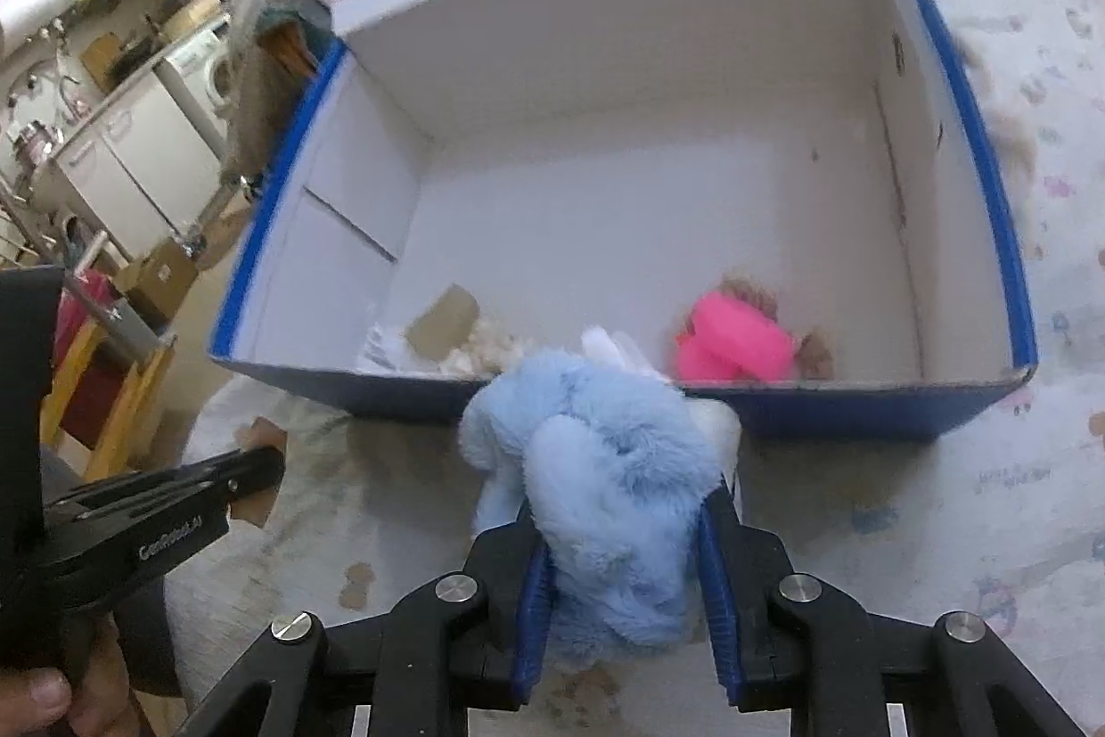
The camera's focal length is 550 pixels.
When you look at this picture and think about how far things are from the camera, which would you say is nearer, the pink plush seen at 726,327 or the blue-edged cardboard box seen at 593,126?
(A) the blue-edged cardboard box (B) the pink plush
(B) the pink plush
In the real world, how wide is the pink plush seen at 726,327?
2.6 centimeters.
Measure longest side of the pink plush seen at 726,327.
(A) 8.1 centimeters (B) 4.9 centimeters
(B) 4.9 centimeters
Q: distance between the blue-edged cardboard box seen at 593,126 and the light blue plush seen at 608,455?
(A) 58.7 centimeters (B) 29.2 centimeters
(B) 29.2 centimeters
